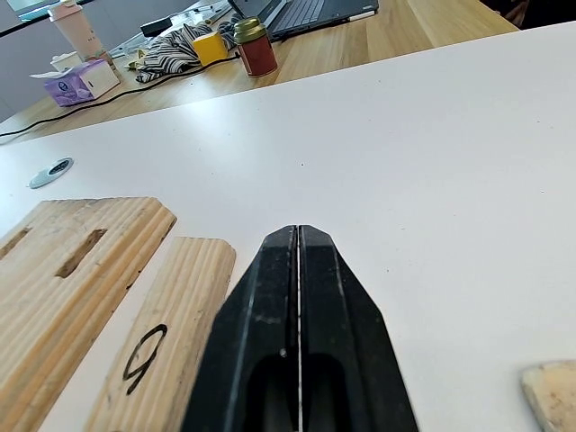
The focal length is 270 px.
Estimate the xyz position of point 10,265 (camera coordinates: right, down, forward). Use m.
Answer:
(-0.191, 0.028, 0.182)

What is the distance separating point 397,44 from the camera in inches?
14.65

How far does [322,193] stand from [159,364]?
0.134 metres

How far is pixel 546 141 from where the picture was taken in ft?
0.553

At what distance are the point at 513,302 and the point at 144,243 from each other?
210mm

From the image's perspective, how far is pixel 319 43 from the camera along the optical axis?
46.8 cm

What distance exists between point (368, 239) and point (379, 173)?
0.191 ft

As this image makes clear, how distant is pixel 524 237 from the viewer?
0.132m

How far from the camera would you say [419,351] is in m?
0.112

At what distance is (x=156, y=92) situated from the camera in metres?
0.533

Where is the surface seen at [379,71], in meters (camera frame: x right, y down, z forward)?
(0.092, -0.165, 0.296)

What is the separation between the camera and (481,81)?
0.232 metres

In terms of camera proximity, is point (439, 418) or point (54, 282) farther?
point (54, 282)

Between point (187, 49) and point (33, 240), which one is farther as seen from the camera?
point (187, 49)

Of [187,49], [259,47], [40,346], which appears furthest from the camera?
[187,49]

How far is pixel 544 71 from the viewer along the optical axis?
218mm

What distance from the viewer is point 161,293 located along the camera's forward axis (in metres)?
0.142

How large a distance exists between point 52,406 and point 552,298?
23.9 cm

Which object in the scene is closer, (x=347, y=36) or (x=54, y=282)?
(x=54, y=282)

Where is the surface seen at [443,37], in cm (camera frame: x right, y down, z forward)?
(19.0, -23.8, 34.8)

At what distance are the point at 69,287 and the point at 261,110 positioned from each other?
244 millimetres

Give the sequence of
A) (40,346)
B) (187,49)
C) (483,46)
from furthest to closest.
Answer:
(187,49)
(483,46)
(40,346)

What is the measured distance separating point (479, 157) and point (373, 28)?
0.385 metres
